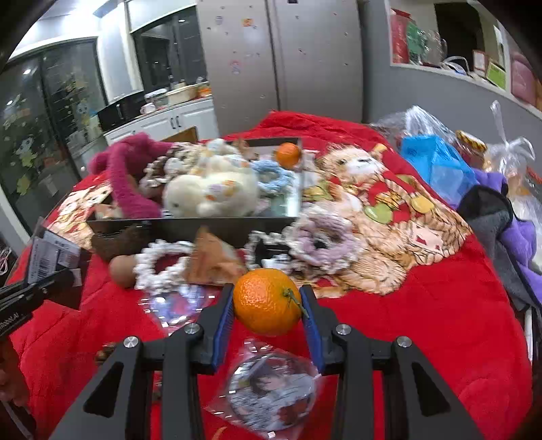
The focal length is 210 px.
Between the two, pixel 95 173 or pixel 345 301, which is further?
pixel 95 173

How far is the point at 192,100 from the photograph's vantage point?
1.411 meters

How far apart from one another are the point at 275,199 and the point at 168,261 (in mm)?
138

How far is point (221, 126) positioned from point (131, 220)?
114.8cm

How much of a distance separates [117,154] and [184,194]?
14.0 cm

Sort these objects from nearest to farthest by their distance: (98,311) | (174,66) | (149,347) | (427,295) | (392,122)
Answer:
(149,347), (427,295), (98,311), (392,122), (174,66)

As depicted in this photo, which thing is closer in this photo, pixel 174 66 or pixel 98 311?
pixel 98 311

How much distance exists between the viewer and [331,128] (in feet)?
1.371

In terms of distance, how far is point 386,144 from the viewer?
332mm

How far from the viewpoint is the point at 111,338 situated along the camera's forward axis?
13.8 centimetres

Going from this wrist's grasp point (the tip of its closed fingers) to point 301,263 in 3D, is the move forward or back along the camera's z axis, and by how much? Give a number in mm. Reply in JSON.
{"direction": "forward", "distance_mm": 35}

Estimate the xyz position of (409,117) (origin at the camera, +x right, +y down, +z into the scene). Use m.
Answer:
(0.340, -0.278, 0.353)

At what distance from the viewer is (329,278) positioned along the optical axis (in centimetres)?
16.8

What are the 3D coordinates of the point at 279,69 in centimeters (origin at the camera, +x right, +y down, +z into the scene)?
(6.9, -89.8, 87.8)

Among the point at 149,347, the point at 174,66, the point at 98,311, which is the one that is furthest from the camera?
the point at 174,66

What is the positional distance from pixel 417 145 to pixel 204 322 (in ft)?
1.250

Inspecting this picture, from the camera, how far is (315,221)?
0.163 m

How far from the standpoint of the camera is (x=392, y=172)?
0.249m

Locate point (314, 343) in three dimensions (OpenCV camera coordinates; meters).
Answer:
(0.020, 0.046, 0.077)

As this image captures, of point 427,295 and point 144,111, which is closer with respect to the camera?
point 427,295

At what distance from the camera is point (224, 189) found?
176mm

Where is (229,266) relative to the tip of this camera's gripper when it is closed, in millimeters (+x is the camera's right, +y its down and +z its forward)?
(-29, -12, 26)

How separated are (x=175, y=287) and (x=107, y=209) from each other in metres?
0.200

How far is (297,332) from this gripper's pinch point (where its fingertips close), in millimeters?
42

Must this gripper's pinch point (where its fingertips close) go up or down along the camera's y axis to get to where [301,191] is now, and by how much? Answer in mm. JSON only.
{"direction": "up", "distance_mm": 80}

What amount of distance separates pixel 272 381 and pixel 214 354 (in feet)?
0.227

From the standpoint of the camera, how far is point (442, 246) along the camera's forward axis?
0.167m
